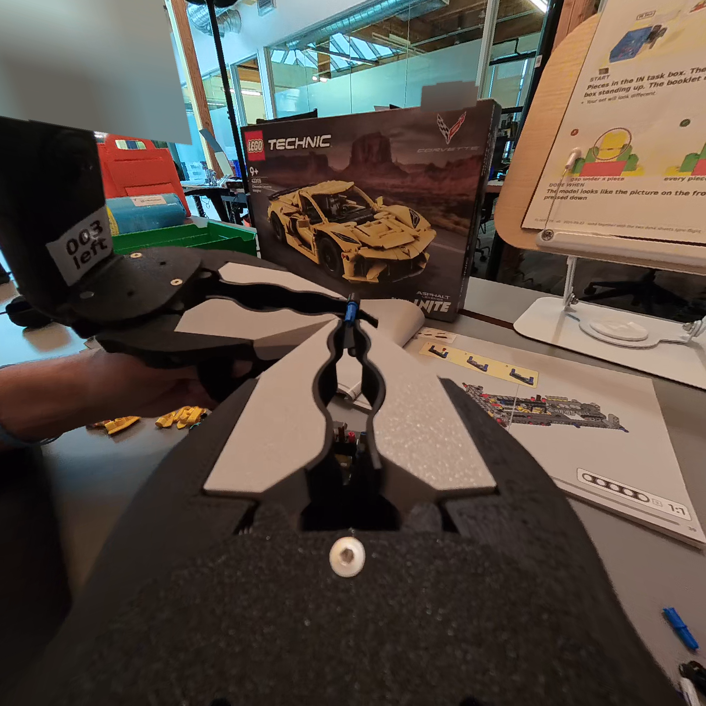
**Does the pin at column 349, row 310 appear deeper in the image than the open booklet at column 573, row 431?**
no

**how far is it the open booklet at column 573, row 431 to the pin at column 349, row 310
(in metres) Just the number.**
0.245

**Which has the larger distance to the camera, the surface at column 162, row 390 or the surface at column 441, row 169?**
surface at column 441, row 169

